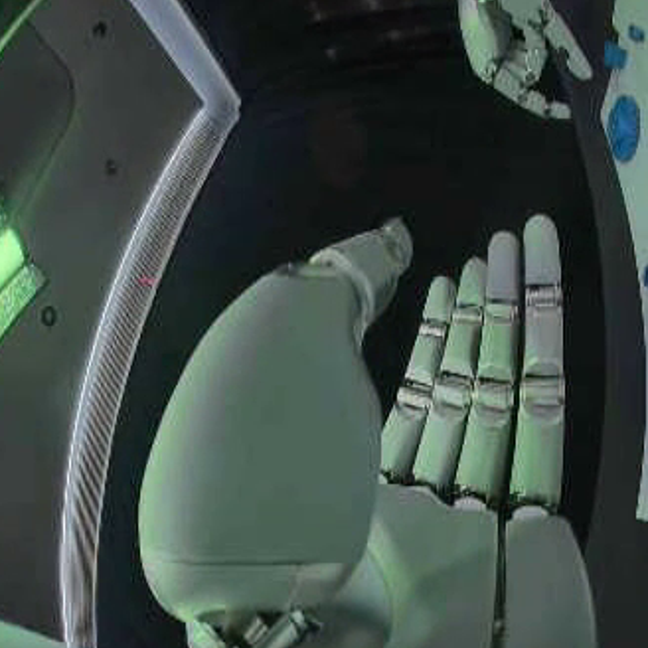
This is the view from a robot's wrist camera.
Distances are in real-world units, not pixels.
Could you work out the distance between pixel (222,70) and pixel (141,257)? approximately 1031 mm
What distance separates pixel (222,70) from the camera? approximately 1308 mm
Say the depth of pixel (184,105). approximately 1207 mm
Camera distance of pixel (425,166)? approximately 747 mm
Report the depth value at pixel (141,257). approximately 1100 mm
Nearer to camera: pixel (394,109), or pixel (153,224)? pixel (394,109)
Pixel (214,277) is less than 2200 mm from camera, true? (yes/no) yes
Report the point-to-point distance between pixel (153,224) and pixel (214,277). approximately 504 mm
